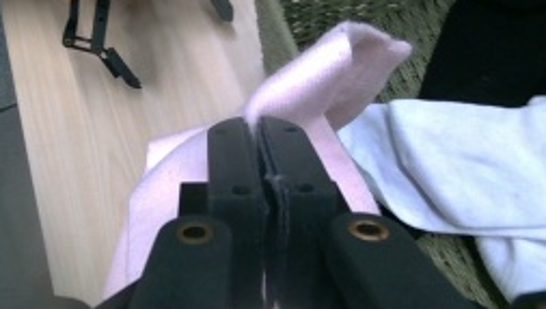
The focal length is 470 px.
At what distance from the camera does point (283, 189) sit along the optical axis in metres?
0.083

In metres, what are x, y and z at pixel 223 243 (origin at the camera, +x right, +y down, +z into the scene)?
(-0.007, 0.013, 0.068)

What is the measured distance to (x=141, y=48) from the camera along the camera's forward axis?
0.399 m

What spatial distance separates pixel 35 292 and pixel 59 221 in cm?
11.5

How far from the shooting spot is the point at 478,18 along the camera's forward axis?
365mm

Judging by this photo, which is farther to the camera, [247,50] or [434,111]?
[247,50]

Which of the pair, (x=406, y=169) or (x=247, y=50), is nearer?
(x=406, y=169)

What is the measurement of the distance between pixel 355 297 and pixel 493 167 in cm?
27.5

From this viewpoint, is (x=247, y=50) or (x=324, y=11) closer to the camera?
(x=324, y=11)

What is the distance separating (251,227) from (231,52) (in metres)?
0.327

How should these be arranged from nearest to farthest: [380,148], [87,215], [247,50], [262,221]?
[262,221] < [380,148] < [87,215] < [247,50]

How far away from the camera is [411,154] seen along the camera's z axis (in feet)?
1.018

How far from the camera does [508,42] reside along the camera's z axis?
353mm

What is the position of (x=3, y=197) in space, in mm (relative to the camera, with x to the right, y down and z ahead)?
(-270, 44, 442)

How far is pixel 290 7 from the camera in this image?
323mm

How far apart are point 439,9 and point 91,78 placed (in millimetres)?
293

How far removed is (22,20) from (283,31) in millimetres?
302

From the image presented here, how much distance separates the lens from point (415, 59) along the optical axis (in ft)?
1.213

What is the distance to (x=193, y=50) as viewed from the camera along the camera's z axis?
0.394 m

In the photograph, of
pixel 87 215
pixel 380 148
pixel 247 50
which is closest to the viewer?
pixel 380 148

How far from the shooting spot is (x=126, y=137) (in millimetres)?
376

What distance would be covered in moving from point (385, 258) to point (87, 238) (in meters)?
0.332

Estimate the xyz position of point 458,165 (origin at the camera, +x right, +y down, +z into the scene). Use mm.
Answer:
(114, 6, 311)
